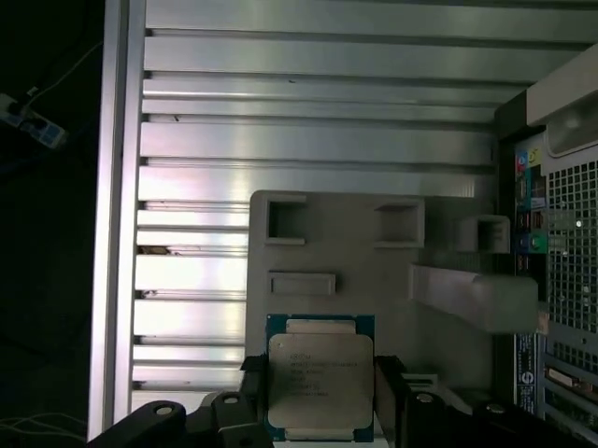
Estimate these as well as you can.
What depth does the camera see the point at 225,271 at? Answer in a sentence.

I'd estimate 32.6 centimeters.

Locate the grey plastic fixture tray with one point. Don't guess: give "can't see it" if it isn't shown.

355,253

